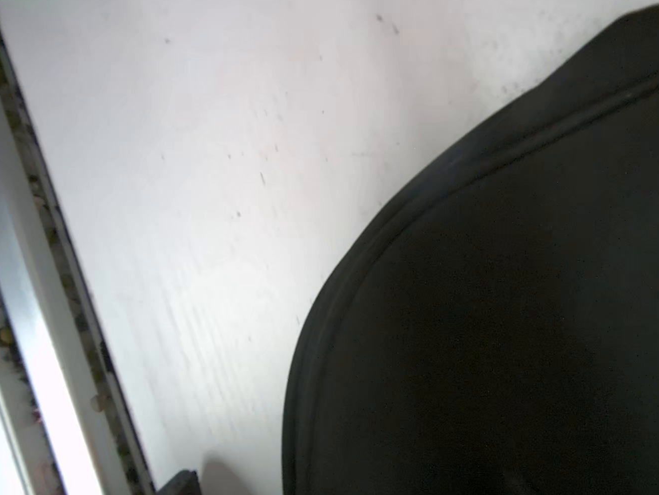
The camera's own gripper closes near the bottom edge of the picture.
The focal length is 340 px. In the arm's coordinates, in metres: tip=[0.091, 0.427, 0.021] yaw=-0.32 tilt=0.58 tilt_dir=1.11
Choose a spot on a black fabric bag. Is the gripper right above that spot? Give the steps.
Black fabric bag: pixel (573, 336)
Going straight down, the gripper lands at: (351, 487)
Error right in the picture: about 0.064 m
Error up in the picture: about 0.039 m
Picture right, in the arm's axes = (cos(yaw), sin(yaw)) = (cos(-0.32), sin(-0.32)) = (0.949, -0.315)
Picture up, in the arm's axes = (-sin(yaw), cos(yaw)) = (0.315, 0.949)
Move = error right * picture right + error up * picture up = 0.064 * (0.949, -0.315) + 0.039 * (0.315, 0.949) = (0.073, 0.017) m
Goal = tip + move = (0.091, 0.427) + (0.073, 0.017) = (0.164, 0.444) m
Length of the move = sqrt(0.073^2 + 0.017^2) = 0.075 m
Lined up (within 0.02 m)? 0.075 >= 0.02, so no
